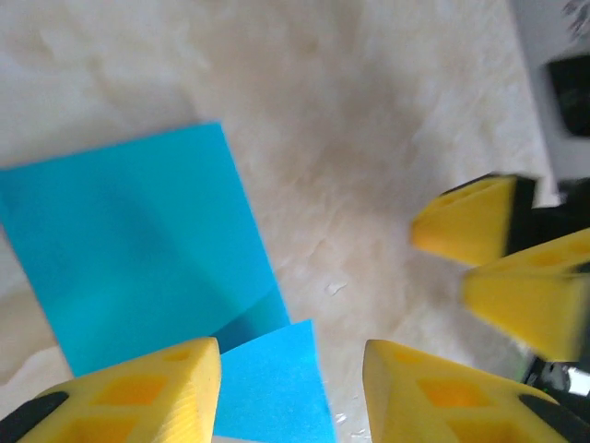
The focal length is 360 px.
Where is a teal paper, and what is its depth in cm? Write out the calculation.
Location: (134, 237)
Edge pixels: (33, 287), (251, 214)
Apparent size = √((251 - 33)² + (287 - 214)²) = 230 px
True size ≈ 9.8 cm
Depth = focal length × true size / apparent size = 360 × 9.8 / 230 = 15.3 cm
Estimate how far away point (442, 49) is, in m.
0.34
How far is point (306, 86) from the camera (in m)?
0.23
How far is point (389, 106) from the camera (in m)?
0.28
